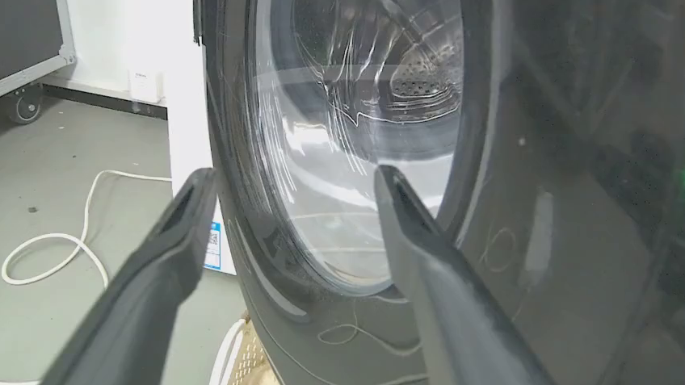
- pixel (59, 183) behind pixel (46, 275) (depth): 7.8 inches
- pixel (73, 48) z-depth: 42.2 inches
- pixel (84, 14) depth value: 40.0 inches
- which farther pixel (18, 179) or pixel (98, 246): pixel (18, 179)
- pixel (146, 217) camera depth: 32.0 inches
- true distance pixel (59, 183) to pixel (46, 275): 11.6 inches
